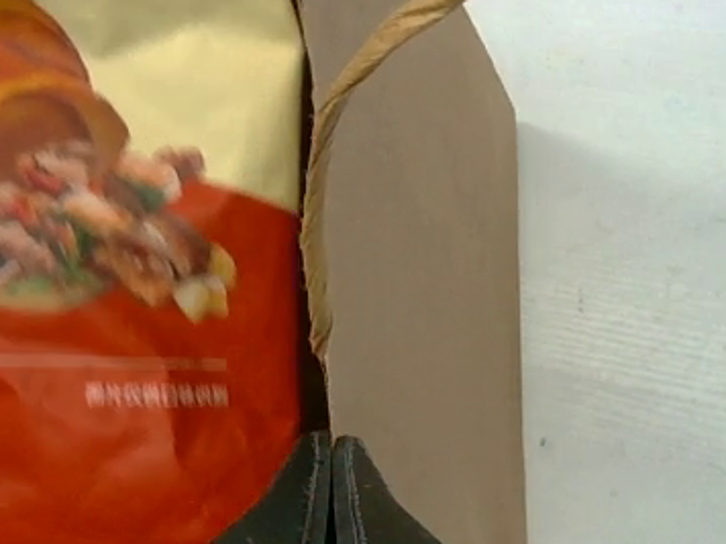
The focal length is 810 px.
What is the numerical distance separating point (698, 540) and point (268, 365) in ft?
0.973

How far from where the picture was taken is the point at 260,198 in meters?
0.177

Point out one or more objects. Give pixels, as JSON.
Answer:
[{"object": "twine handle", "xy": [425, 5]}, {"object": "bag wall", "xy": [425, 259]}]

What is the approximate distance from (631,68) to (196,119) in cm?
33.6

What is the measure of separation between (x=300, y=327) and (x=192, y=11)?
7.2 cm

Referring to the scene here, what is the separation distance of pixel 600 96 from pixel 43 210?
13.72 inches

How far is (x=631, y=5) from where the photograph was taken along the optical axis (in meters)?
0.458

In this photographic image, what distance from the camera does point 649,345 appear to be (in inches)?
16.21

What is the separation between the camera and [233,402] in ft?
0.583

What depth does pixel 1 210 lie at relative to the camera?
177 mm

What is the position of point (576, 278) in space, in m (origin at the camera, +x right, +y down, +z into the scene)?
(0.113, 0.004, 0.431)

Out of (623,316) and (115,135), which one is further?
(623,316)

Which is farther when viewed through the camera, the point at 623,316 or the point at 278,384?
the point at 623,316

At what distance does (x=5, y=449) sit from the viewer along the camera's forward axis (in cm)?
17.3

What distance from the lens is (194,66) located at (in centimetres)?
17.8

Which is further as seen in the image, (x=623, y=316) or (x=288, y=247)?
(x=623, y=316)

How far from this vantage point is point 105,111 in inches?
6.99

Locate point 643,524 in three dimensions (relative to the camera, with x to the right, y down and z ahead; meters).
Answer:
(0.140, 0.126, 0.393)
